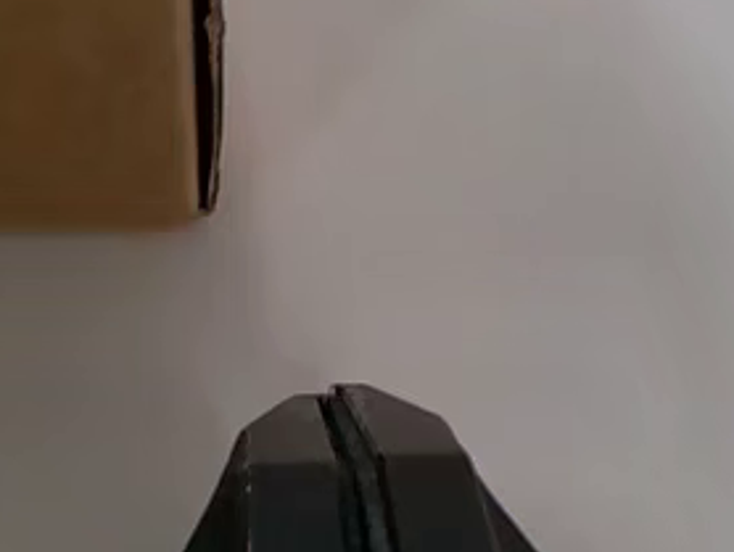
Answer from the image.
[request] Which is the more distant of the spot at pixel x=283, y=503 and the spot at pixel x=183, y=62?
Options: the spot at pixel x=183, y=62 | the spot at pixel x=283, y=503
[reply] the spot at pixel x=183, y=62
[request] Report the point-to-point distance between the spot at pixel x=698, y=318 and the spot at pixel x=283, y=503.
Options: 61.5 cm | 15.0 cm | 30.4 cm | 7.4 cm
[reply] 7.4 cm
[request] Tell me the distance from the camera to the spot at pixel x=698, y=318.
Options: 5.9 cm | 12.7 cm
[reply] 12.7 cm
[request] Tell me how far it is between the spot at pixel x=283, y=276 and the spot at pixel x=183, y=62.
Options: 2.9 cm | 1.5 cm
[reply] 2.9 cm
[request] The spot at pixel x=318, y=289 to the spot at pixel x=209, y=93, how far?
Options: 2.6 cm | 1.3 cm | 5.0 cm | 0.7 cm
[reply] 2.6 cm
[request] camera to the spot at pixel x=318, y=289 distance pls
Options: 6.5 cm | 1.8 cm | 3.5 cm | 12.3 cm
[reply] 12.3 cm
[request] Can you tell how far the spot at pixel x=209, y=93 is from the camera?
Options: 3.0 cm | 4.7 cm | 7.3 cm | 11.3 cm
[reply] 11.3 cm
